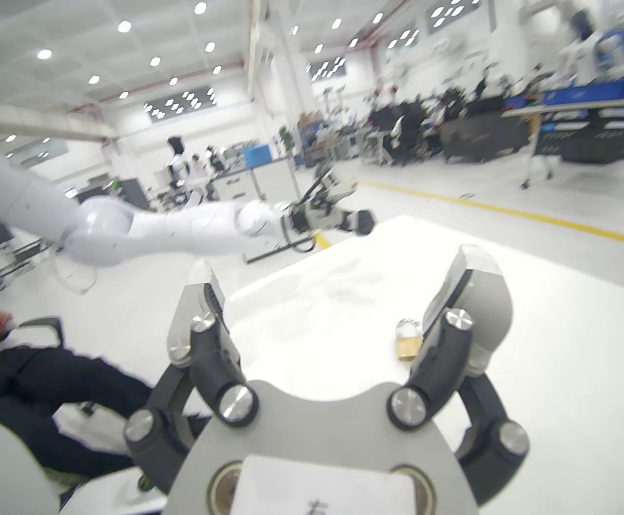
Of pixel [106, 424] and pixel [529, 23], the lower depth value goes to pixel [106, 424].
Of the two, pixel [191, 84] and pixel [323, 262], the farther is pixel [191, 84].
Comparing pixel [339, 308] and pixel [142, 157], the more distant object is pixel [142, 157].
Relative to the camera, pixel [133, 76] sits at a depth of 4.65 meters.
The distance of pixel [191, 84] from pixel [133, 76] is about 1.23 meters.
